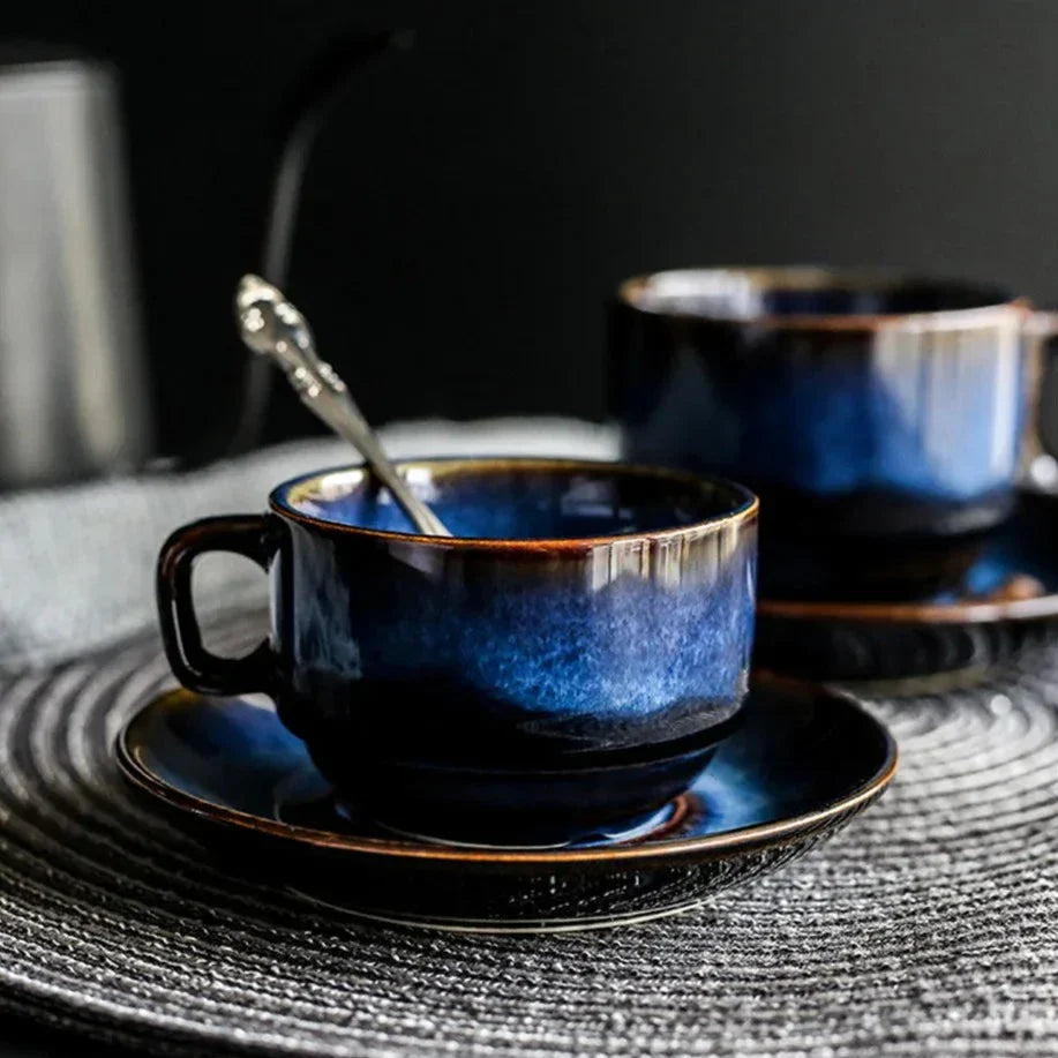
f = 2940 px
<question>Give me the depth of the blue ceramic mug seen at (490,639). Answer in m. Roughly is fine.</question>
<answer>0.52 m.</answer>
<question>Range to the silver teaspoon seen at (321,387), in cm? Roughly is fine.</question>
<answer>61 cm.</answer>
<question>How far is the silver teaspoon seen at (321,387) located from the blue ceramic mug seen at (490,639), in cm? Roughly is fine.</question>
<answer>11 cm.</answer>
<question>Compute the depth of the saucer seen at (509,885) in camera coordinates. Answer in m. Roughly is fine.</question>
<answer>0.51 m.</answer>
